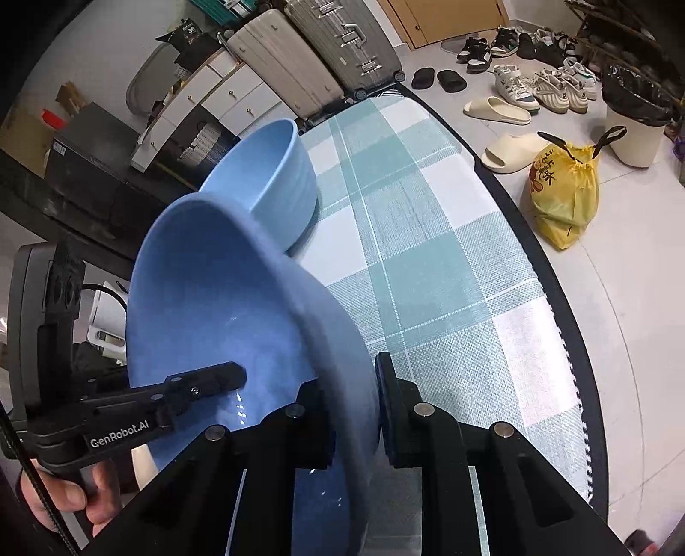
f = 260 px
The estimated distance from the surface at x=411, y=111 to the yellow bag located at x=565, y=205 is 17.4 inches.
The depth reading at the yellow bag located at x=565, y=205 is 16.9 inches.
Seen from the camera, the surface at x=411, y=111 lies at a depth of 10.3 inches.
